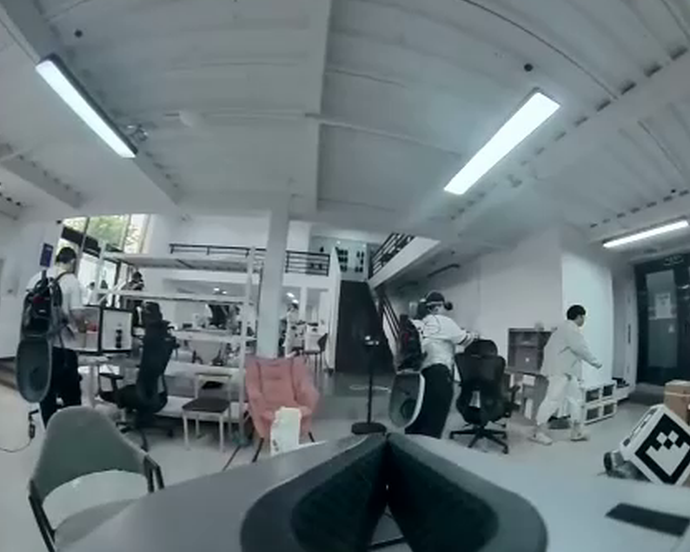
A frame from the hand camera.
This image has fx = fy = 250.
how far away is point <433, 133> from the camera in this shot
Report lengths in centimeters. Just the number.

201.2

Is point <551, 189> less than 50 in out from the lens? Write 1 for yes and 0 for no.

0

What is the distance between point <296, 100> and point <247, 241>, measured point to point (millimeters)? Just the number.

5952

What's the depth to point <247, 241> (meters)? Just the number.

7.288

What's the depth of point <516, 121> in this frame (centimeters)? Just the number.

124.5

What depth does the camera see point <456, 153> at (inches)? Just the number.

84.7

